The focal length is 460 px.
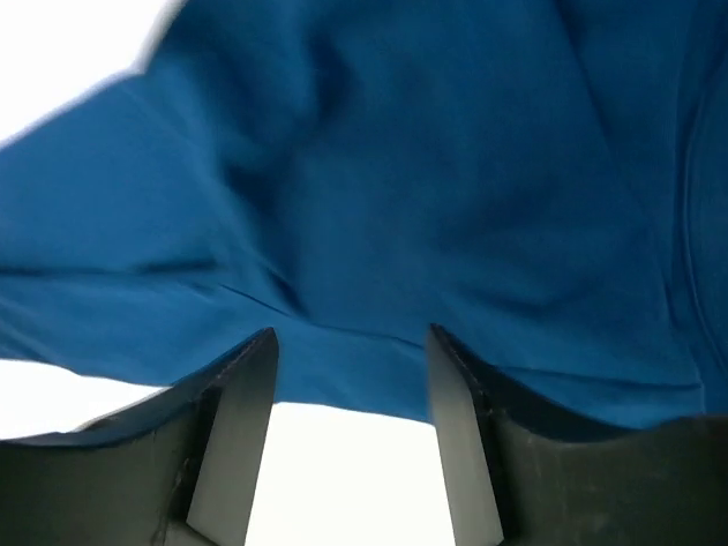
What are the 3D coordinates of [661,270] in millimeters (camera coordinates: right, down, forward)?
(104, -1, 157)

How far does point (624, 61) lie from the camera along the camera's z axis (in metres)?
0.136

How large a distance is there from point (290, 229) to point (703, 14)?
0.162 metres

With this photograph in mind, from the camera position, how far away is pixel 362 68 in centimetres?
16.3

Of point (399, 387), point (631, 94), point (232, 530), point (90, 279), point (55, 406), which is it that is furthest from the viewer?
point (55, 406)

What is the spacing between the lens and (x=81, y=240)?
0.289m

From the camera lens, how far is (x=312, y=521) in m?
0.390

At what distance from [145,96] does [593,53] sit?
0.187 metres

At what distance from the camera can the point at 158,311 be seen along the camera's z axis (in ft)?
0.932

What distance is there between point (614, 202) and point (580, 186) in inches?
0.48

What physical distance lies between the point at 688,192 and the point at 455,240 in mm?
80

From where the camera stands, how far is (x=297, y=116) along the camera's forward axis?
7.25 inches

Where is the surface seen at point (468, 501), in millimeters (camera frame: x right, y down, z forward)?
(21, 46, 92)

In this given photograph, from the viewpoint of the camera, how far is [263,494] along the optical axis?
0.400 meters

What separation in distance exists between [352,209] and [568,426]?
0.141m

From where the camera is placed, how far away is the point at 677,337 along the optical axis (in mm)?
172

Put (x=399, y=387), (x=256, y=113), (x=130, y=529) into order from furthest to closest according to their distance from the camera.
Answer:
(x=399, y=387) > (x=256, y=113) > (x=130, y=529)

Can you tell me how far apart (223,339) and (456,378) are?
0.644 feet

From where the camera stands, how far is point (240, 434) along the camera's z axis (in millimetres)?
105

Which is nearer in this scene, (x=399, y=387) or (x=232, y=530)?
(x=232, y=530)

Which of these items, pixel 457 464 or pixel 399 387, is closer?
pixel 457 464

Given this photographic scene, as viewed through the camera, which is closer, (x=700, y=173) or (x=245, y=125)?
(x=700, y=173)

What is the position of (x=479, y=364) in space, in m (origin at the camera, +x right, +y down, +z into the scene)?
(0.027, 0.021, 0.107)
